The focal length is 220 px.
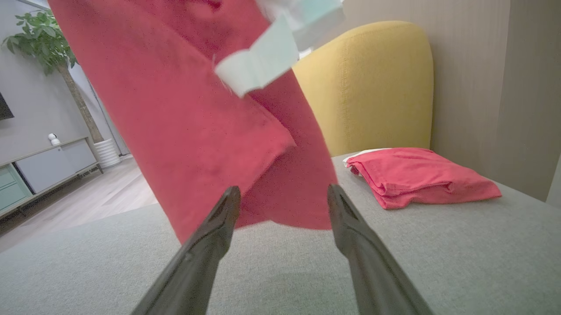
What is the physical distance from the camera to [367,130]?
0.641 m

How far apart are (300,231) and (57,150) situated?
9.871ft

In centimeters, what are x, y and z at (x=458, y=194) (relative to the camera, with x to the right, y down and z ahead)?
(23.8, 2.6, 28.4)

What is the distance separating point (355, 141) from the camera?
66.3cm

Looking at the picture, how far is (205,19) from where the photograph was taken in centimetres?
13.9

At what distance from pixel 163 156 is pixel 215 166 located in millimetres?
44

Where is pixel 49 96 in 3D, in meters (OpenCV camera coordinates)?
(-2.870, -0.975, 2.526)

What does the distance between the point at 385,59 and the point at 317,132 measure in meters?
0.560

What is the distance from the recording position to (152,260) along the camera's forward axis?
11.63 inches

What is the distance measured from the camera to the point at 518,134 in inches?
19.69

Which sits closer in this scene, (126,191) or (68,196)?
(126,191)

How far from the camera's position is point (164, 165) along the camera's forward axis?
0.170 meters

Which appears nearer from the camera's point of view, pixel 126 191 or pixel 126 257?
pixel 126 257

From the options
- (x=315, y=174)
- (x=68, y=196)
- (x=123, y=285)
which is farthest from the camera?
(x=68, y=196)

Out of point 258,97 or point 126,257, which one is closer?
point 258,97

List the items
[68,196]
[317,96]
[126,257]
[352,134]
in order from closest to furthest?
[126,257]
[352,134]
[317,96]
[68,196]

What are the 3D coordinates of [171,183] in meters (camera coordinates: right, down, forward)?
(-0.088, 0.007, 0.173)

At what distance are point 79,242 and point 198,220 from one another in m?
0.398

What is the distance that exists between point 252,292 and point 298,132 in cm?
17.5

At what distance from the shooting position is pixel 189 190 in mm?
171

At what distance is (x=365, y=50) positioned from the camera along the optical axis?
57.1 cm

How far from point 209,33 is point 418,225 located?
0.972 feet

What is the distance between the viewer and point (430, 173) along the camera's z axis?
11.97 inches
